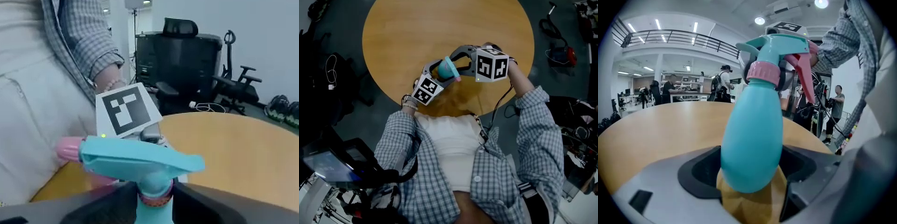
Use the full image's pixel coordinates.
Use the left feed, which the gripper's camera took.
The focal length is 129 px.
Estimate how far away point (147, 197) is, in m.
0.098
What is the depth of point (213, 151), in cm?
32.6
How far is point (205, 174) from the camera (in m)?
0.269
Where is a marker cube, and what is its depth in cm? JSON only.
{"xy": [128, 111], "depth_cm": 16.3}
